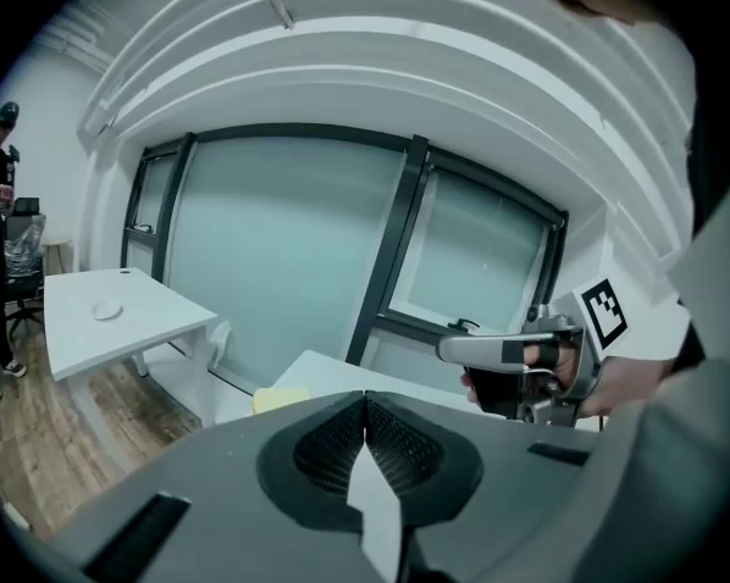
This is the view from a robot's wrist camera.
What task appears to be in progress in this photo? Unclear; possibly handling items with hand-held devices
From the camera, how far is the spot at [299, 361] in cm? 57
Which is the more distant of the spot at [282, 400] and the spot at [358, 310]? spot at [358, 310]
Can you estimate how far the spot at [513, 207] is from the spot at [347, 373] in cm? 112
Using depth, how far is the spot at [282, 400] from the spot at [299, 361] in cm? 20
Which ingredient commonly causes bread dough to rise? Yeast
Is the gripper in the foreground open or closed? Closed, or nearly so
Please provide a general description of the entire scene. The photo shows a wide-angle view of a white-walled room with large frosted windows in dark frames and a wood-patterned floor. A white table with a small round white dish stands on the left, and a person is partly visible at the left edge. On the right, a hand holds a device bearing a black-and-white square marker.
